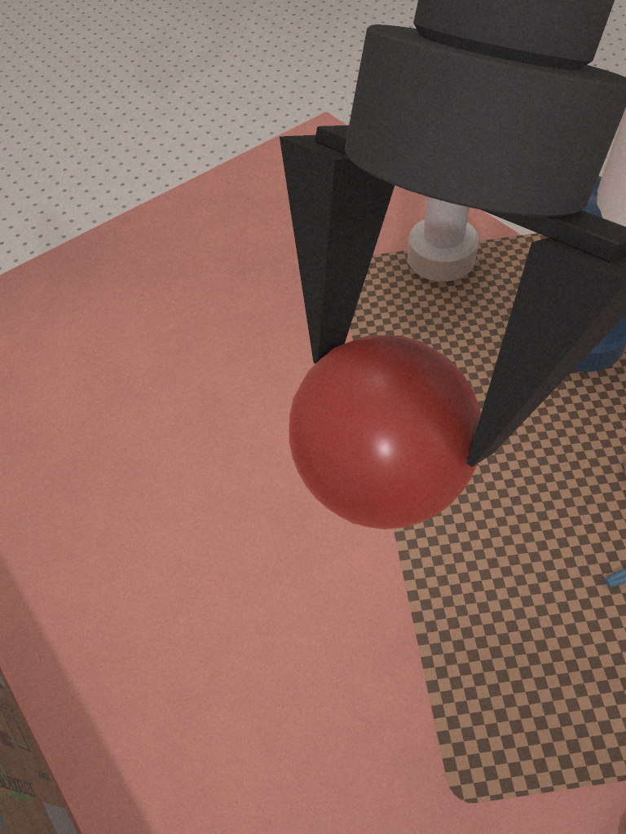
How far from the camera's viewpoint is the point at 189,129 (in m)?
2.057

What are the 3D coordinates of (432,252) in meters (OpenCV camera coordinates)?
(0.122, -0.168, 0.685)

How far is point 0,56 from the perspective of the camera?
2.402m

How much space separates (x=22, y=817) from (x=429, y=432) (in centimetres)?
43.0

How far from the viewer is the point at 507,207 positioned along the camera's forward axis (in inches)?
7.57

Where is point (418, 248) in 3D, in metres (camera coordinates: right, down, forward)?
(0.109, -0.175, 0.691)

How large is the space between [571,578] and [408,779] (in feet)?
0.631

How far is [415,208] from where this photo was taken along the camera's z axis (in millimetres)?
782

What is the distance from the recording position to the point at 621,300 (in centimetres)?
19.7

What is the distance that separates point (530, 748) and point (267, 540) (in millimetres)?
241

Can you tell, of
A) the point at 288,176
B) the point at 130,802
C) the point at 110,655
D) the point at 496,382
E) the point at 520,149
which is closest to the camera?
the point at 520,149

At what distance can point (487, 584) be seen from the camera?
1.696ft

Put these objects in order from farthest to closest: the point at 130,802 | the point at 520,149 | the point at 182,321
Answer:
the point at 182,321, the point at 130,802, the point at 520,149

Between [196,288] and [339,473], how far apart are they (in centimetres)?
51.8

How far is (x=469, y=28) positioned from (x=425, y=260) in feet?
1.688

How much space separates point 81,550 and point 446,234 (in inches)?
17.87

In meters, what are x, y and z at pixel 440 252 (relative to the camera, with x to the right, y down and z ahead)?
(0.130, -0.168, 0.684)

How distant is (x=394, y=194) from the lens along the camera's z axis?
2.624ft

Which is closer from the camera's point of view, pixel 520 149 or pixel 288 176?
pixel 520 149

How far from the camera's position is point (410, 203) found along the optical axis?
78.8cm

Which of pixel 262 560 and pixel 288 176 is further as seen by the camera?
pixel 262 560

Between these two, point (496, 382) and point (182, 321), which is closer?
point (496, 382)

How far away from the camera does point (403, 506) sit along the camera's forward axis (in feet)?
0.833
